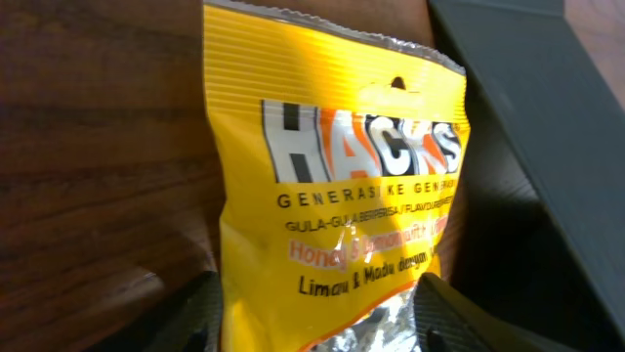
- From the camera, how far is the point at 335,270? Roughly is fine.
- 8 cm
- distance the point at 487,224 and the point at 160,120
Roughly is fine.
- 20 cm
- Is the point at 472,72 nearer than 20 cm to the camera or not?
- yes
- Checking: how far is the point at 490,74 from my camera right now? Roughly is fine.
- 15 cm
